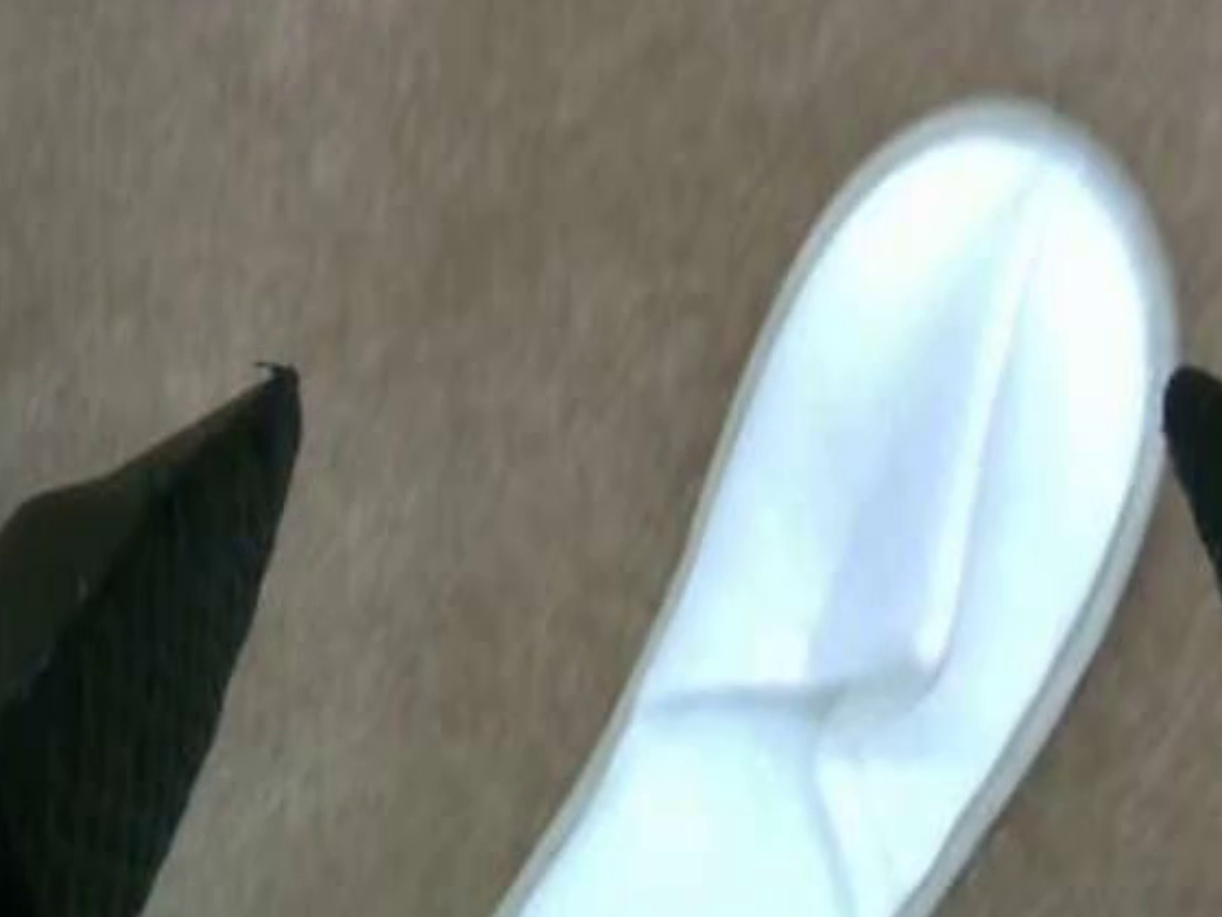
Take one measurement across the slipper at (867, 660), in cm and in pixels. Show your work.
Physical size: about 12.3 cm
Endpoints: (676, 572), (1044, 743)
Size in pixels = sqrt((1044 - 676)^2 + (743 - 572)^2) = 406 px
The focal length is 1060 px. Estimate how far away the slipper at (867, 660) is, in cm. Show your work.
Distance from the camera = focal length * physical size / size in pixels = 1060 * 12.3 / 406 = 32.1 cm
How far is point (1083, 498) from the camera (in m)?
0.322
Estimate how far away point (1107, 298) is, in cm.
33.0
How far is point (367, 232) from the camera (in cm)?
45.4
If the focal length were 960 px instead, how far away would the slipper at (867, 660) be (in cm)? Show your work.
Distance from the camera = focal length * physical size / size in pixels = 960 * 12.3 / 406 = 29.1 cm
